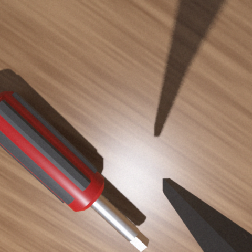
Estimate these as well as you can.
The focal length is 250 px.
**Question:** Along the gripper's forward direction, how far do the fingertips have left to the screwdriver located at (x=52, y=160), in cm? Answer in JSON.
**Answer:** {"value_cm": 1.1}

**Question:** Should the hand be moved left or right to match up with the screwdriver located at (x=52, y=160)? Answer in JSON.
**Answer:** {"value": "left"}

